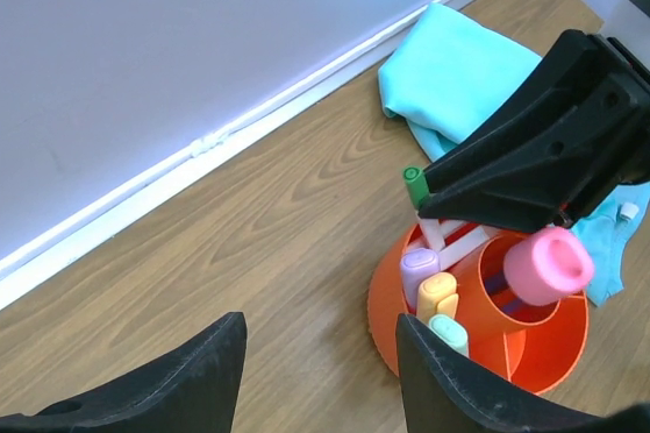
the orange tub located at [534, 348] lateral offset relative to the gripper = right: 6.2 inches
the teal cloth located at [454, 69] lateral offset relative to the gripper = right: 5.0 inches
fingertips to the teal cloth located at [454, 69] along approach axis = 15.0 inches
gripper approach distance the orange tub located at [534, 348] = 3.8 inches
